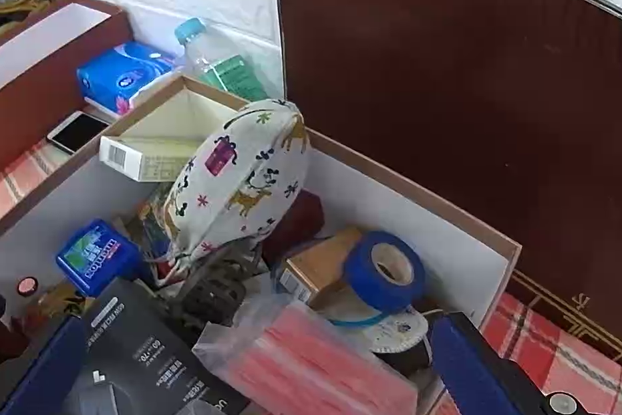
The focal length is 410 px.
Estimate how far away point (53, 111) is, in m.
0.508
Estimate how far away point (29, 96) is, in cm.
46.8
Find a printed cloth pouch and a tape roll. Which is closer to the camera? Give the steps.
Printed cloth pouch: pixel (246, 174), depth ≈ 23.4 cm
Tape roll: pixel (383, 270), depth ≈ 26.6 cm
Depths: 23.4 < 26.6
Answer: printed cloth pouch
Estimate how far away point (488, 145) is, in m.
0.252
